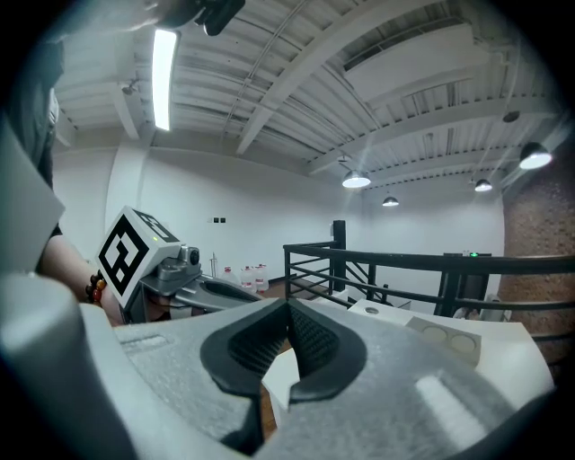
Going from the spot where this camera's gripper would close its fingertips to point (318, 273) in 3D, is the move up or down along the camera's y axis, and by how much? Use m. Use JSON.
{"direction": "down", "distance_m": 0.313}

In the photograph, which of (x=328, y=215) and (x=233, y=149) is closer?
(x=233, y=149)

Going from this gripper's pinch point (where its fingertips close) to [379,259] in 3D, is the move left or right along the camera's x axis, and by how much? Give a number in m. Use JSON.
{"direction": "right", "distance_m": 0.548}

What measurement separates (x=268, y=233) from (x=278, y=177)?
50.05 inches

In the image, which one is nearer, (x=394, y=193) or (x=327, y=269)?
(x=327, y=269)

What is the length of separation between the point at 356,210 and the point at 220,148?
4.86 metres

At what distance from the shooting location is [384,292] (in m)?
0.71

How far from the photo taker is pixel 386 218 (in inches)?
188.52

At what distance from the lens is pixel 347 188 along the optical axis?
15.005ft

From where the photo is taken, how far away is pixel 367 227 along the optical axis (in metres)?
5.41

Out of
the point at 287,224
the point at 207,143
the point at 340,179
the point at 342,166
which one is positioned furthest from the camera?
the point at 340,179

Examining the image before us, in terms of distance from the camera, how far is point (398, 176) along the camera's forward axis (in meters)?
3.15

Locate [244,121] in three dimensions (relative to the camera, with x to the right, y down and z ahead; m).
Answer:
(-0.739, -1.874, 1.855)

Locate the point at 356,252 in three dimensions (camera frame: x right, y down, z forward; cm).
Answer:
(44.8, 13.3, 84.3)

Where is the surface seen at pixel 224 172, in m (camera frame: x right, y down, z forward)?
(-1.199, -1.131, 2.262)

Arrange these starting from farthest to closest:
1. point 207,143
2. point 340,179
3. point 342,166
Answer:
point 340,179 → point 342,166 → point 207,143

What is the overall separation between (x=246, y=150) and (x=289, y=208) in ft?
5.17

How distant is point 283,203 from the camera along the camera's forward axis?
3.01 metres

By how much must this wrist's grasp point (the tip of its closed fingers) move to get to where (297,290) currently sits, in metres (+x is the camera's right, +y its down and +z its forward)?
(0.120, 0.668, 1.509)

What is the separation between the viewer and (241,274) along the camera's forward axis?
2.40 m

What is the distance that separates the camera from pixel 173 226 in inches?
71.86

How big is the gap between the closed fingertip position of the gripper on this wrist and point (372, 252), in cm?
84.2

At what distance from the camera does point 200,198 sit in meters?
2.06

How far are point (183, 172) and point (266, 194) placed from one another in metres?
1.61

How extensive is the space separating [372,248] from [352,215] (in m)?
1.83

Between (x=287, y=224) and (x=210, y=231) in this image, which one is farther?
(x=287, y=224)

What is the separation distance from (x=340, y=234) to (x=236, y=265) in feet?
6.31
